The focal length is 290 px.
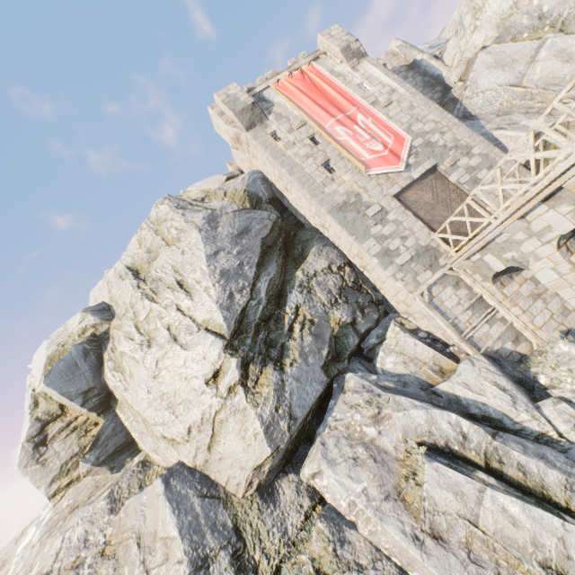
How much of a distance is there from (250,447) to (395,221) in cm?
1117

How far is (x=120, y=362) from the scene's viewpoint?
1390cm

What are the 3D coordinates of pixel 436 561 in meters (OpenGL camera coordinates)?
(3.66, -6.74, -7.08)

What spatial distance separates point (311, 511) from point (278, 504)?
45.3 inches

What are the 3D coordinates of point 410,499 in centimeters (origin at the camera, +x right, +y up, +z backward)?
(347, -598, -812)

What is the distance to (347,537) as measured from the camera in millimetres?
8406

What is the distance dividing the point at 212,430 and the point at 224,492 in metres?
2.10

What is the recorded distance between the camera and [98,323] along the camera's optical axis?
15.5 metres

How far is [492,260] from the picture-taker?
10.7 metres

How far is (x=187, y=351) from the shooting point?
1140cm

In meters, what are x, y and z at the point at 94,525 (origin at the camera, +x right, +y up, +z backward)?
(-7.42, -9.15, -11.07)

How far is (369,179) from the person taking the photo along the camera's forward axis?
46.4 feet

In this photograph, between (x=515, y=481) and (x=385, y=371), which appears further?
(x=385, y=371)

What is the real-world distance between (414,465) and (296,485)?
4074mm

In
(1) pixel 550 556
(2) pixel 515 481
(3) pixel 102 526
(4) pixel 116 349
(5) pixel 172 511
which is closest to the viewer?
(1) pixel 550 556

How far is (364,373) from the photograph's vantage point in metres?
11.3

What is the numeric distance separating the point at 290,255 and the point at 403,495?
1081 centimetres

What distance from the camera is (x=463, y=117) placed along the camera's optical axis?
58.0ft

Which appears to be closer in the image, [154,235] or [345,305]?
[345,305]

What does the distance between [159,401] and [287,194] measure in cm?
1189

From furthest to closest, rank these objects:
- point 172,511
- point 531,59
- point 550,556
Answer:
point 531,59
point 172,511
point 550,556

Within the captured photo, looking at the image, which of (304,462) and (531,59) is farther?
(531,59)

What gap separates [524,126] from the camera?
48.5 ft
